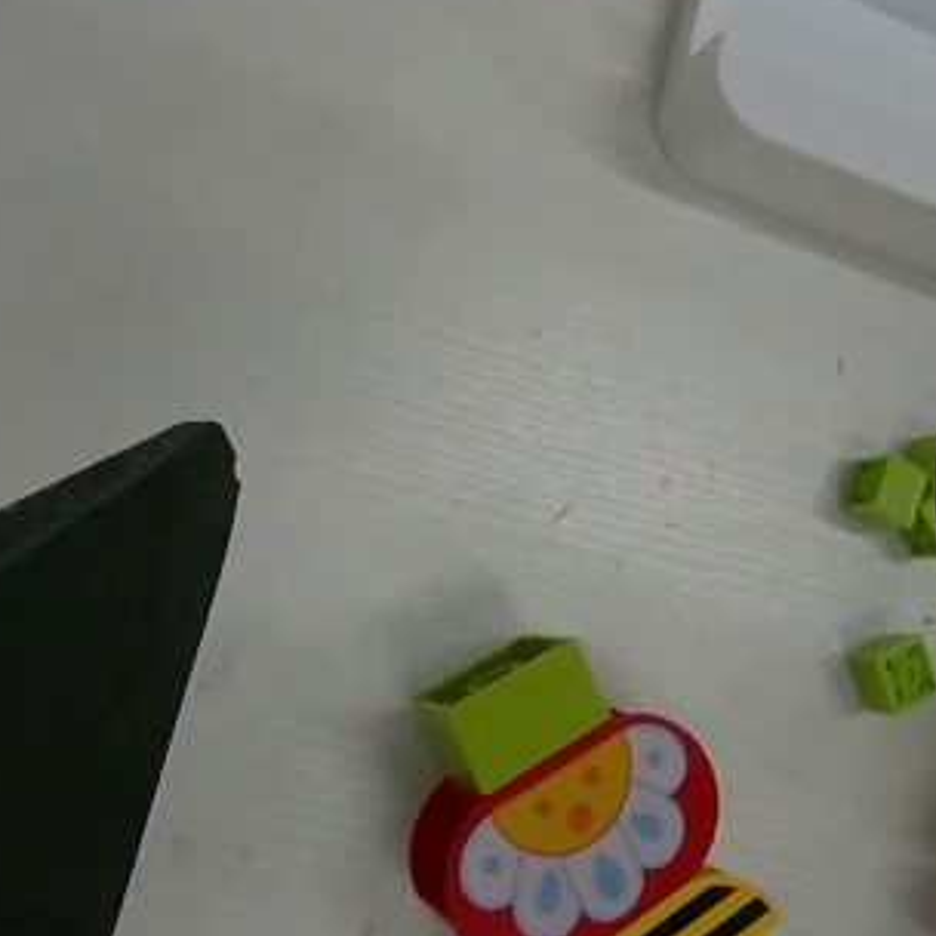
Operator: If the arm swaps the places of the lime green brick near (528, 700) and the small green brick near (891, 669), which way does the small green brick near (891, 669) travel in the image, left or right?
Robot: left
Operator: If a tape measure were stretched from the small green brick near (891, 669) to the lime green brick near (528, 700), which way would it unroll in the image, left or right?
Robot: left
